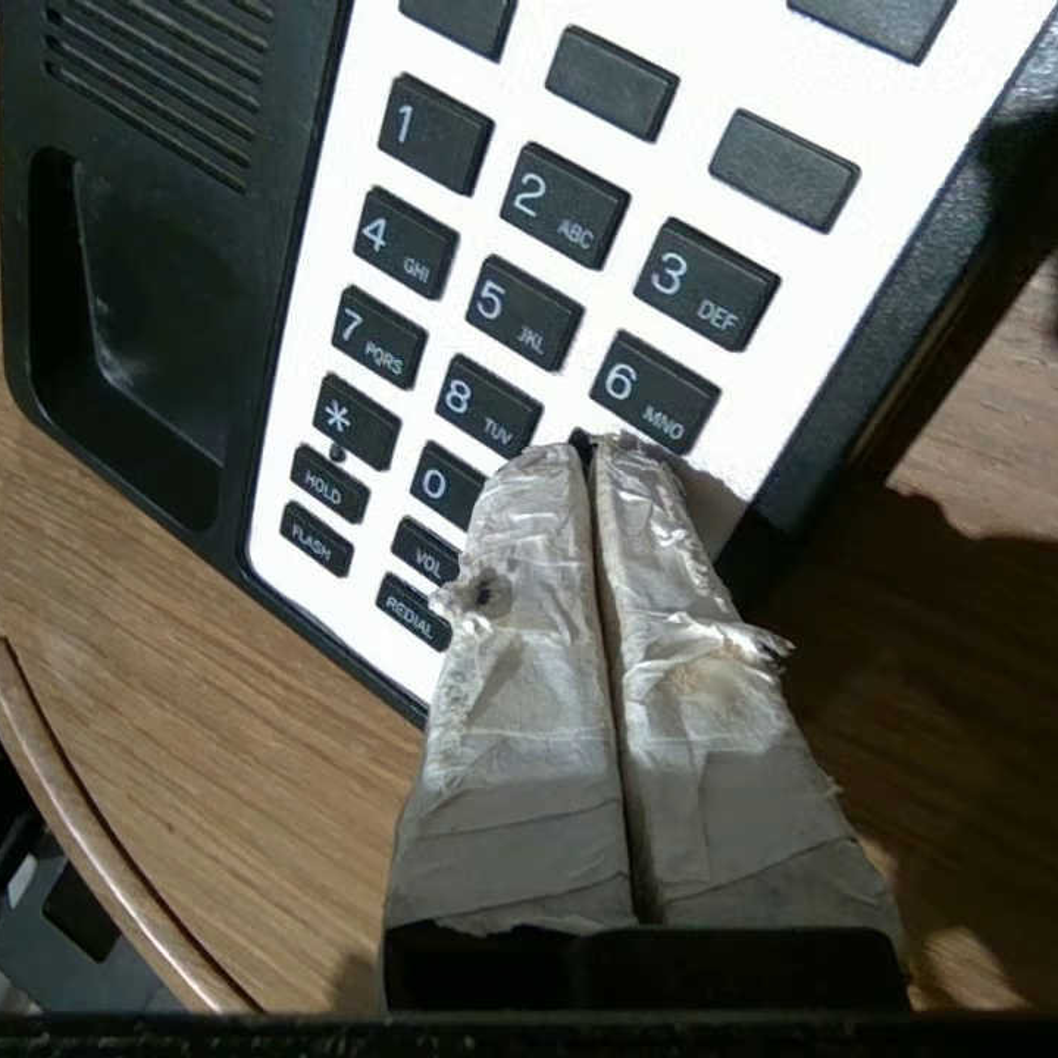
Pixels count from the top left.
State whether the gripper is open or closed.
closed, or nearly so
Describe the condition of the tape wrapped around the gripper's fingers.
The tape is wrinkled, worn and torn in places.
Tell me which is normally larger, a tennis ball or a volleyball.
a volleyball
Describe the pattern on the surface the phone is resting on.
brown wood grain
